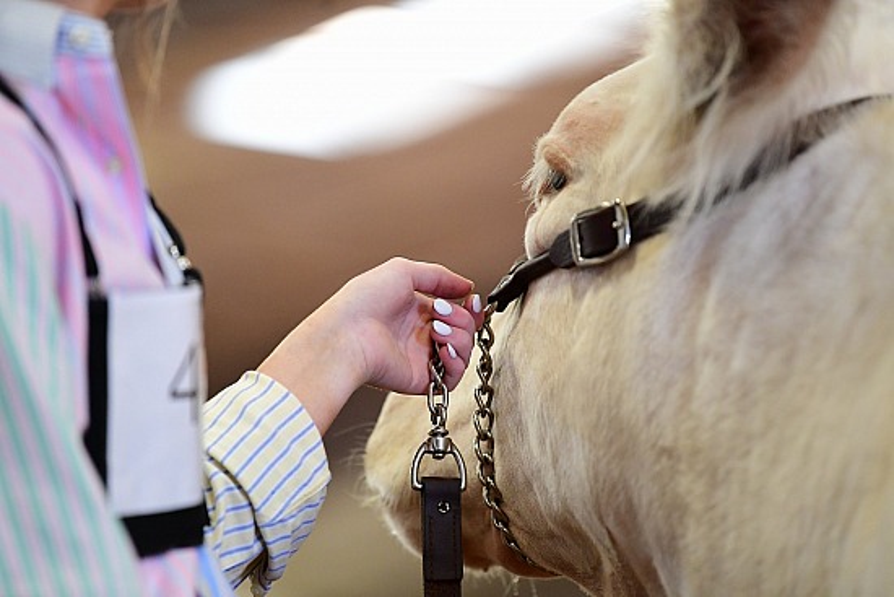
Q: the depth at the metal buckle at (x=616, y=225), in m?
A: 1.176 m
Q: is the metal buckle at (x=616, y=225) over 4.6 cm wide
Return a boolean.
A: False
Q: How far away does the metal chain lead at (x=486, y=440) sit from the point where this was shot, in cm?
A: 135.4 cm
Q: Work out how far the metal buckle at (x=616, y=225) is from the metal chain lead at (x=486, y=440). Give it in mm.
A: 243 mm
